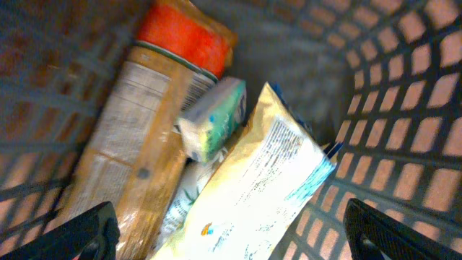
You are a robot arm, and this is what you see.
Q: Is the green packet at (x=209, y=122) on the gripper's right or left side?
A: Left
Q: If I'm looking through this camera, how far away is the green packet at (x=209, y=122)? A rough figure will do.
A: 18 centimeters
